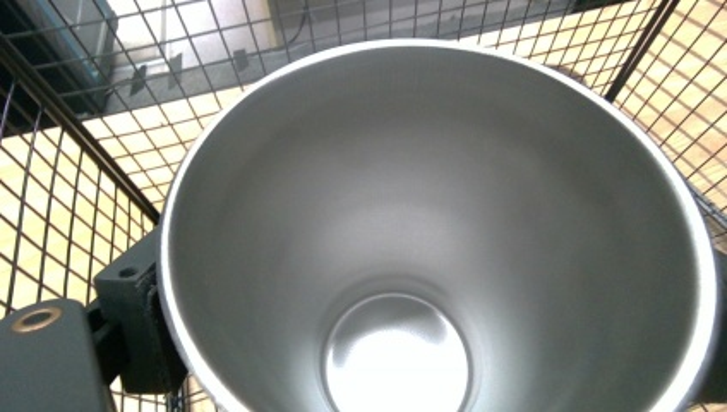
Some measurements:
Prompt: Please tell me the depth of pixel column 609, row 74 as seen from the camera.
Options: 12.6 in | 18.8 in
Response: 12.6 in

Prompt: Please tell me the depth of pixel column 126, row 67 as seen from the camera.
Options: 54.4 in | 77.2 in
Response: 54.4 in

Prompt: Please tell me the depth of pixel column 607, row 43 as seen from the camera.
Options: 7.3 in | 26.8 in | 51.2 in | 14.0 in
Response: 14.0 in

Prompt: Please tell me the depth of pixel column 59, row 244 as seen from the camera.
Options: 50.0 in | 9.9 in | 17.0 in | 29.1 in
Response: 9.9 in

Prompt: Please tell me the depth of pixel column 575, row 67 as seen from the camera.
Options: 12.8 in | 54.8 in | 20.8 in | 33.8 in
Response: 12.8 in

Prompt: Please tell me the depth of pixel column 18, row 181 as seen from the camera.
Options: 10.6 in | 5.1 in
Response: 10.6 in

